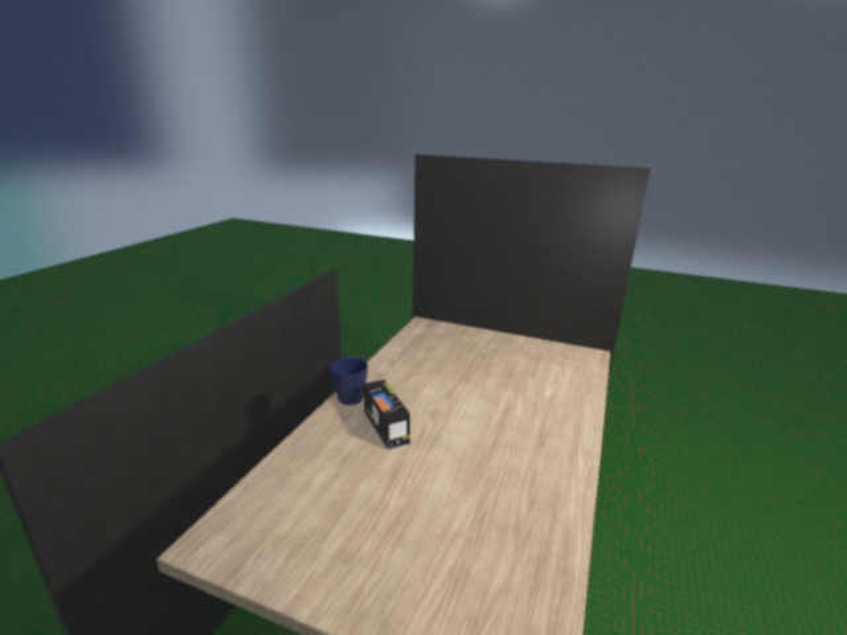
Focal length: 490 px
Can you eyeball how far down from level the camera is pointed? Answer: 23°
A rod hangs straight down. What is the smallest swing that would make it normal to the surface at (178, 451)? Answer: 90°
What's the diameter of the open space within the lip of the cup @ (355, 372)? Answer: 86 millimeters
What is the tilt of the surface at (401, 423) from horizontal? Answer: 89°
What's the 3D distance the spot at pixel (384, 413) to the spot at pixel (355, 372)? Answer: 237 millimeters
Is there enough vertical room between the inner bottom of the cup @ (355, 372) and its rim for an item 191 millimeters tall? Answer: no
